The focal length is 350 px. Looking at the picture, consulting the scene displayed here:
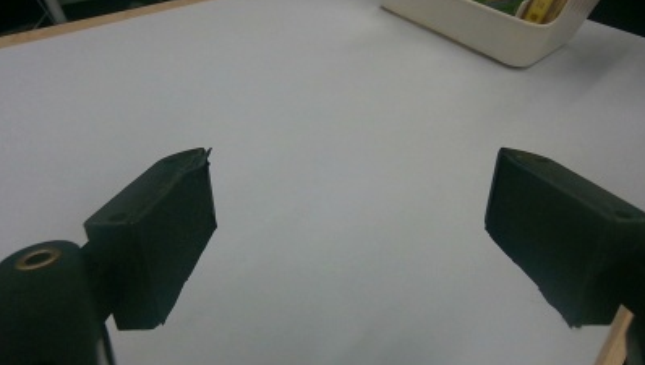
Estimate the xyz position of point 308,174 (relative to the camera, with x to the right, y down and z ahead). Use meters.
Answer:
(-0.009, -0.006, 0.248)

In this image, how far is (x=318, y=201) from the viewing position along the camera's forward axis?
23.1 centimetres

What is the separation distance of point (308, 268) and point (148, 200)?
0.439ft

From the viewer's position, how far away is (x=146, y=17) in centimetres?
41.0

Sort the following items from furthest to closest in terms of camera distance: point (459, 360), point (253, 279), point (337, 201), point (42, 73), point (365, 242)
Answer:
1. point (42, 73)
2. point (337, 201)
3. point (365, 242)
4. point (253, 279)
5. point (459, 360)

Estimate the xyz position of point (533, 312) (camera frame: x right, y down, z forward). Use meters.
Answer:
(0.115, 0.070, 0.187)

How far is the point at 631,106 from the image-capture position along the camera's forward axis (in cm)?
33.8

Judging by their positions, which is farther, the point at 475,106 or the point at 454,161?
the point at 475,106

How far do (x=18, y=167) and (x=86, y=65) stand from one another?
0.452ft

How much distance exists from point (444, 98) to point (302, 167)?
0.17 m

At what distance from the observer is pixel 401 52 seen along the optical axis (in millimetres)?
386

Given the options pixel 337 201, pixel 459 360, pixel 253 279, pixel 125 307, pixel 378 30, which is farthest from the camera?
pixel 378 30

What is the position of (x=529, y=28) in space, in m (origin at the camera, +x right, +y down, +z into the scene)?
(0.199, -0.149, 0.335)

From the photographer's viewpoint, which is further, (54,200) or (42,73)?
(42,73)

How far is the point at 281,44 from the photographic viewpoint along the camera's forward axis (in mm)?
382

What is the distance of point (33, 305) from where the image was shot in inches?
2.16

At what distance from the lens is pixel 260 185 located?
0.779ft

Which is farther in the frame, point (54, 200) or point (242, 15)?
point (242, 15)

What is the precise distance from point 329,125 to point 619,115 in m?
0.28

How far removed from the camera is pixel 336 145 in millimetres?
271

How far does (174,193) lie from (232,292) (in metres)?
0.12

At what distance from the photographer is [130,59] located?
34.3cm

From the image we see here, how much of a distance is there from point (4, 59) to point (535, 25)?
49.8 cm
